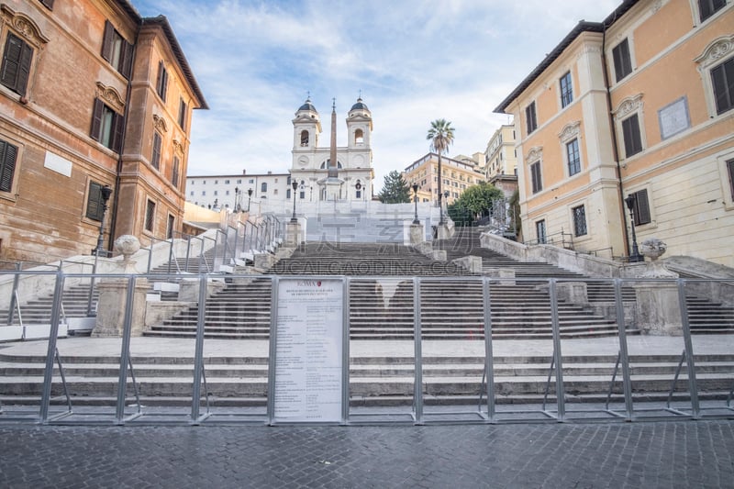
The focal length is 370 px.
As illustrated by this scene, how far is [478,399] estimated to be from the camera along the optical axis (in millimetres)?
5613

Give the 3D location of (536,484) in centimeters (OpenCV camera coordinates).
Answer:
(145, 206, 319)

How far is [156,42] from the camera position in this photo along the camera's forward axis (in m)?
22.6

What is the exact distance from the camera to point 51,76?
54.4 ft

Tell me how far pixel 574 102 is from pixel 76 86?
1072 inches

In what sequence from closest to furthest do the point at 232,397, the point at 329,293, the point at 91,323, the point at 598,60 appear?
the point at 329,293 < the point at 232,397 < the point at 91,323 < the point at 598,60

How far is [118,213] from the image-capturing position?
20391 millimetres

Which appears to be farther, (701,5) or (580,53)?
(580,53)

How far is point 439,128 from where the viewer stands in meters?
60.2

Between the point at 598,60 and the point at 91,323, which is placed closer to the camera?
the point at 91,323

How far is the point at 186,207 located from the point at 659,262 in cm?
3662

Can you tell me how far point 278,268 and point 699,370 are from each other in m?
13.6

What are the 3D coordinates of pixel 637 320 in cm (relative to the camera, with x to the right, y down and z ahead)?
(745, 210, 1027)

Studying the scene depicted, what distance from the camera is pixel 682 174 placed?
17.1 m

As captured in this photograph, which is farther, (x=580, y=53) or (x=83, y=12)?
(x=580, y=53)

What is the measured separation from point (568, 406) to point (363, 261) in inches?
457

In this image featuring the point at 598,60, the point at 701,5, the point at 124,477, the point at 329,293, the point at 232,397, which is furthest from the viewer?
the point at 598,60

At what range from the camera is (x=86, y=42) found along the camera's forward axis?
18.5m

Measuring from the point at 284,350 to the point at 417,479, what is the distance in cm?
208

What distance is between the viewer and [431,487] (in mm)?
3172

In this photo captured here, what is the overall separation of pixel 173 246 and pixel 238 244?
260cm

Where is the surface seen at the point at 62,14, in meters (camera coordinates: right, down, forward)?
(-14.02, -10.62, 17.19)

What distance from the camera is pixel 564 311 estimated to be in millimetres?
11172
